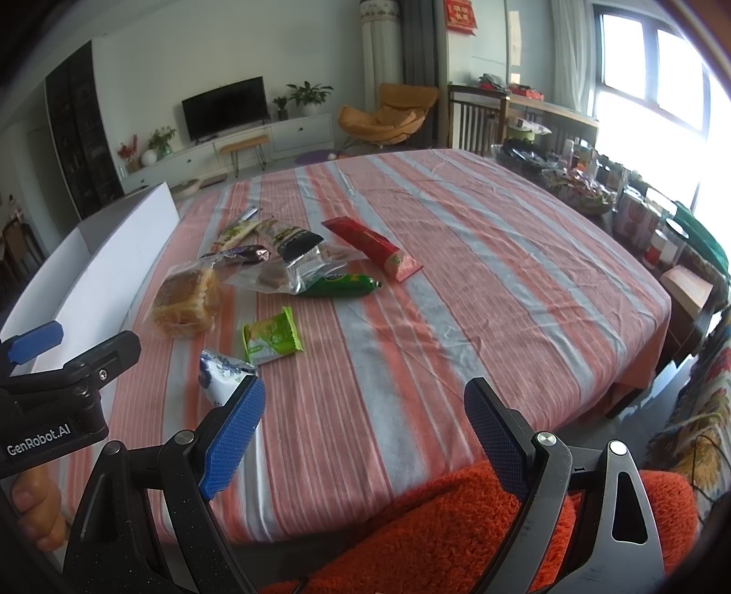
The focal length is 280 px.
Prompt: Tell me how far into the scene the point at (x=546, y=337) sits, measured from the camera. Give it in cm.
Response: 23.3 cm

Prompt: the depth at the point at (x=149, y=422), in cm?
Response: 18.9 cm

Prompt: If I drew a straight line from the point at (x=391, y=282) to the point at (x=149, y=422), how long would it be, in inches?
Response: 11.5 in

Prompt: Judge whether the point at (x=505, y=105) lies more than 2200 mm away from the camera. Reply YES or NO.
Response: NO

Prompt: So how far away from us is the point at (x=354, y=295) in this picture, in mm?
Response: 285 mm

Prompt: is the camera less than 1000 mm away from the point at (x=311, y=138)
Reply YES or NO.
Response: NO

